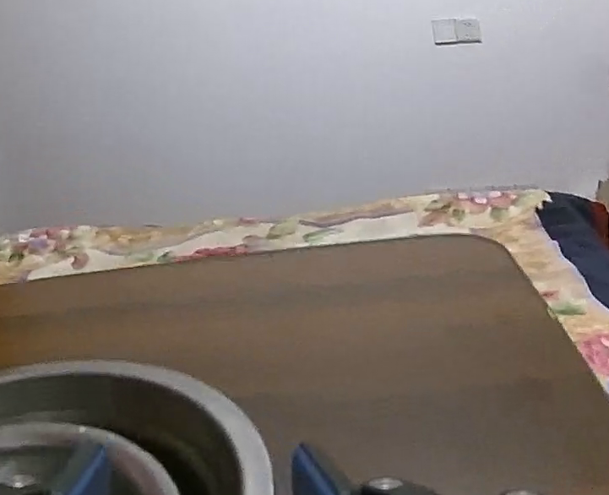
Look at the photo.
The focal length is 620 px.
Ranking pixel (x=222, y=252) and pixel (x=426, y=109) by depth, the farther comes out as pixel (x=426, y=109).
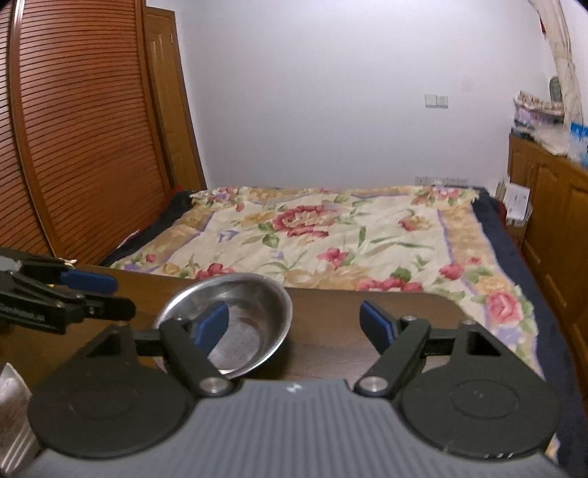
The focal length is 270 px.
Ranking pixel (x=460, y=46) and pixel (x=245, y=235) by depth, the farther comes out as pixel (x=460, y=46).
